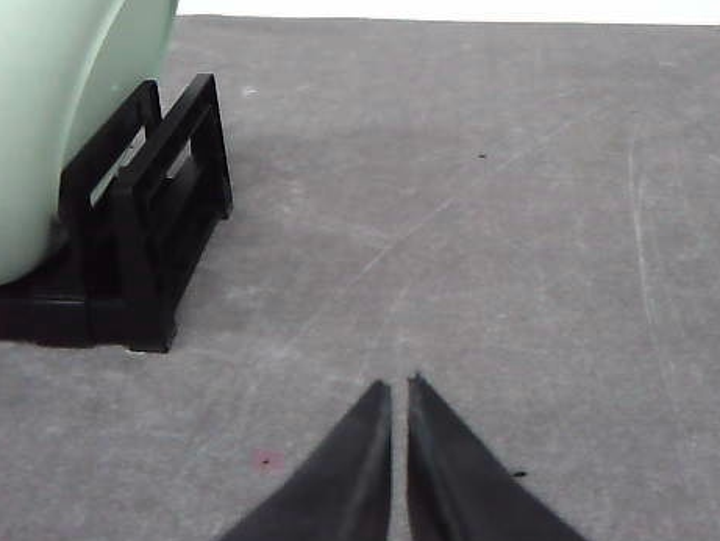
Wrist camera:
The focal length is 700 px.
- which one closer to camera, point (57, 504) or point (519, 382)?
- Point (57, 504).
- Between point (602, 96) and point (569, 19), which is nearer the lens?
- Point (602, 96).
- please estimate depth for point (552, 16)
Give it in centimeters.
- 65.9 centimeters.
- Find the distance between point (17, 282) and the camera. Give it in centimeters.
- 30.0 centimeters.
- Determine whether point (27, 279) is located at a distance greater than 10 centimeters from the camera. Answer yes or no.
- Yes.
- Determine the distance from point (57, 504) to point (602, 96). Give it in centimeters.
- 44.5 centimeters.
